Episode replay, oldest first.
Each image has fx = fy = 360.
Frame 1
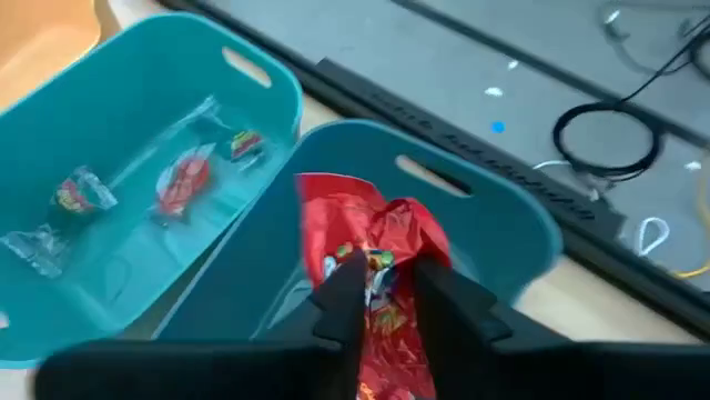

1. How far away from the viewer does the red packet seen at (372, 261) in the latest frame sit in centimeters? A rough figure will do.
10cm
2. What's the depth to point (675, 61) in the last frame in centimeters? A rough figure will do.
145cm
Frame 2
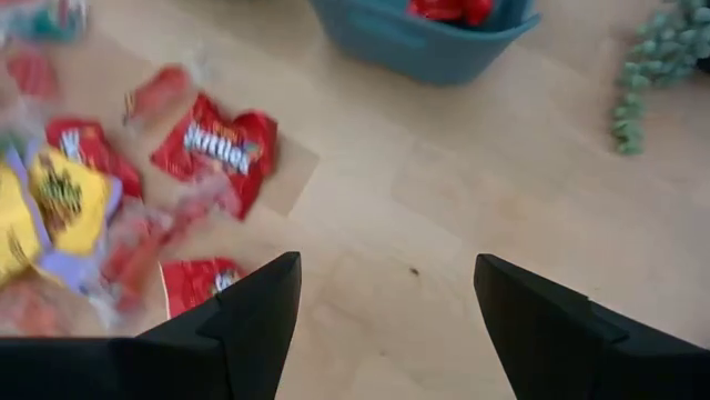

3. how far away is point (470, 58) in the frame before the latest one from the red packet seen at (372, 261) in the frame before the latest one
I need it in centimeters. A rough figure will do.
158cm
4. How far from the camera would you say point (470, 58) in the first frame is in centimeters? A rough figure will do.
148cm
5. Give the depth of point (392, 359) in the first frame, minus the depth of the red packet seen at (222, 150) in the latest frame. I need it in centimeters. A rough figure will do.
-13cm
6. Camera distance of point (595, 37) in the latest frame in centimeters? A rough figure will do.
25cm
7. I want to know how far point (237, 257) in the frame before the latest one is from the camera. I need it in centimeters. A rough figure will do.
18cm
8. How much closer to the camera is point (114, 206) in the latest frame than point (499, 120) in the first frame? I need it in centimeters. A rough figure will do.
111cm
